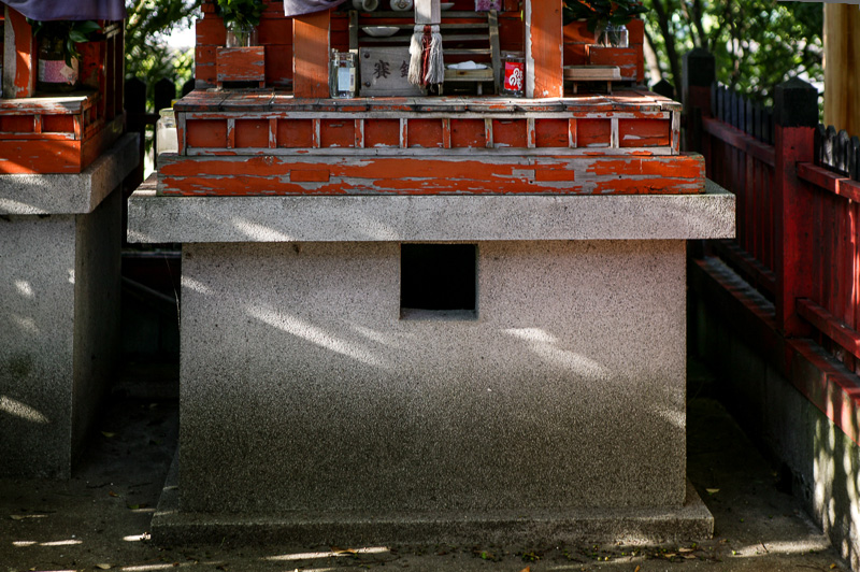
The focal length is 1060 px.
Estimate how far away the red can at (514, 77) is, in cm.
549.2
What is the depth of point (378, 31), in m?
5.855
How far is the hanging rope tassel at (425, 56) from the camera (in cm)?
537.9
